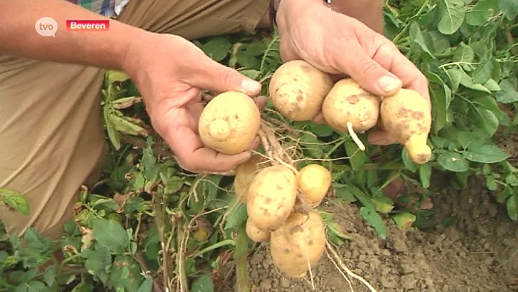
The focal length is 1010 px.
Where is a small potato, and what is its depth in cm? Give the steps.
Pixel: (408, 122)
Opposite edges: (396, 93), (424, 163)
Size in the image = √((424 − 396)² + (163 − 93)²) = 75 px
Real size ≈ 7.2 cm
Distance from the camera = focal length × real size / size in the image = 1010 × 7.2 / 75 = 97.0 cm
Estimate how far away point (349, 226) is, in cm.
125.2
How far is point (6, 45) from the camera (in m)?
1.125
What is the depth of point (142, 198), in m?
1.279
